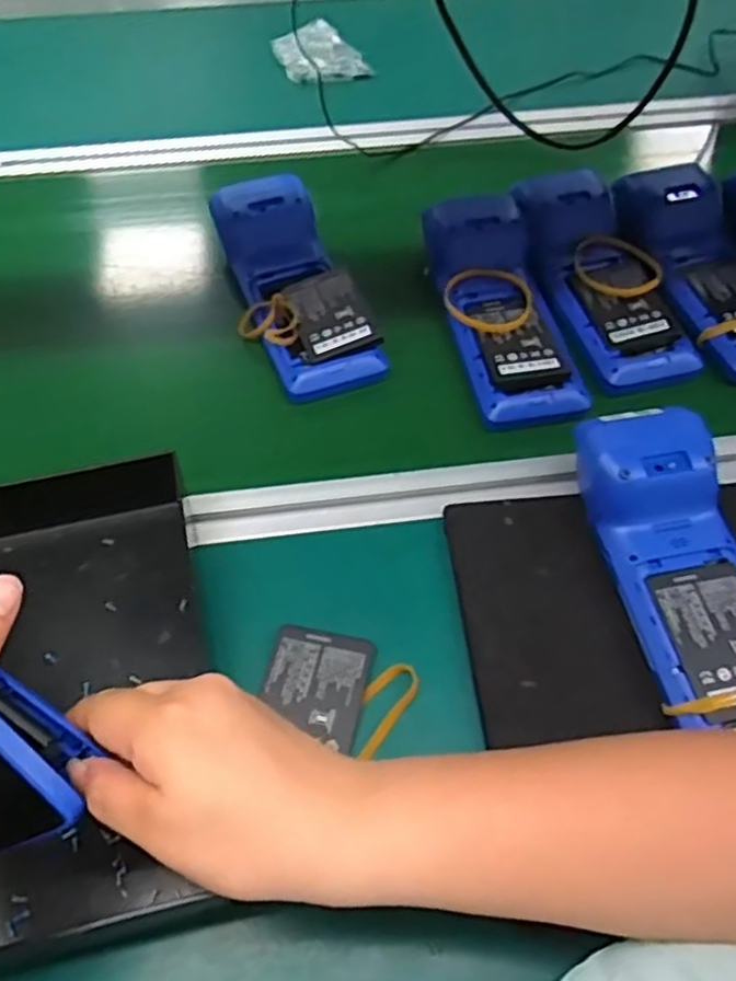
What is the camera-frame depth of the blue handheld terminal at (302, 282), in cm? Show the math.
Edges: (239, 182), (343, 392)
True size across the line of sight: about 18.9 cm
Size in pixels = sqrt((343 - 239)^2 + (392 - 182)^2) = 234 px
Focal length: about 780 px
Depth = focal length * true size / size in pixels = 780 * 18.9 / 234 = 63.0 cm
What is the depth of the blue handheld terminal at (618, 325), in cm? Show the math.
Edges: (540, 175), (655, 385)
True size across the line of sight: about 19.7 cm
Size in pixels = sqrt((655 - 540)^2 + (385 - 175)^2) = 239 px
Depth = focal length * true size / size in pixels = 780 * 19.7 / 239 = 64.3 cm
